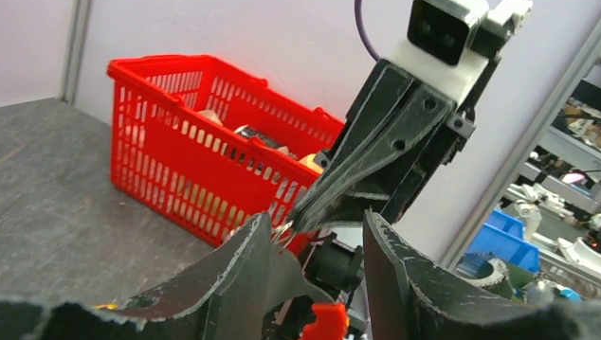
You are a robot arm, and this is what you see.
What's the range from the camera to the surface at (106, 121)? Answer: 42.5 in.
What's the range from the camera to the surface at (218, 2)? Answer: 35.7 in.
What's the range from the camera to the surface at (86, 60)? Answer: 41.0 in.
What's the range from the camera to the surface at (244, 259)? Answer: 3.9 in.
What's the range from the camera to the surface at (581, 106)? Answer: 35.2 in.
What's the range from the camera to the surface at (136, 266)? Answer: 25.7 in.
